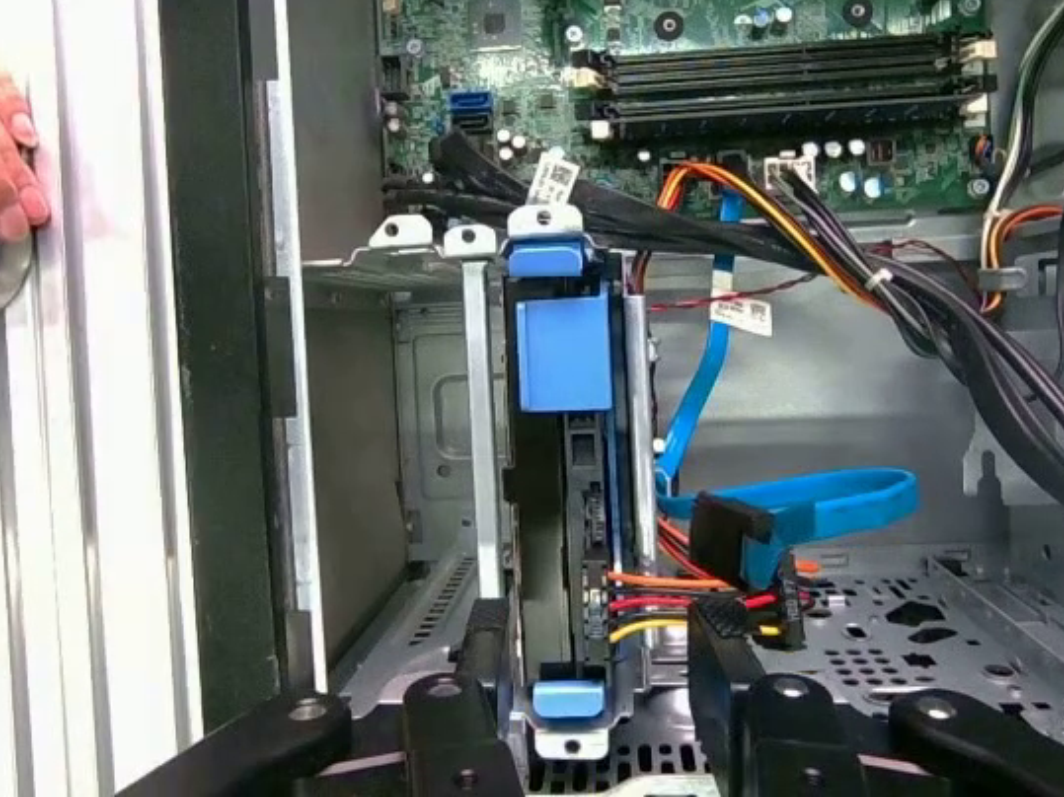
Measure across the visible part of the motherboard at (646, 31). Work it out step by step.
Actual size ≈ 24.7 cm
Edges: (380, 31), (986, 31)
Size in the image = 986 - 380 = 606 px
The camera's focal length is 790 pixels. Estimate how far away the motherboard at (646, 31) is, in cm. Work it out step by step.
Depth = focal length × actual size / size in the image = 790 × 24.7 / 606 = 32.2 cm
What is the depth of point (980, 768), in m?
0.10
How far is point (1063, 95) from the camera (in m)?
0.32
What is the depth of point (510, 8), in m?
0.33
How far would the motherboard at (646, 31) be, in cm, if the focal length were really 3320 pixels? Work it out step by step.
Depth = focal length × actual size / size in the image = 3320 × 24.7 / 606 = 135.3 cm
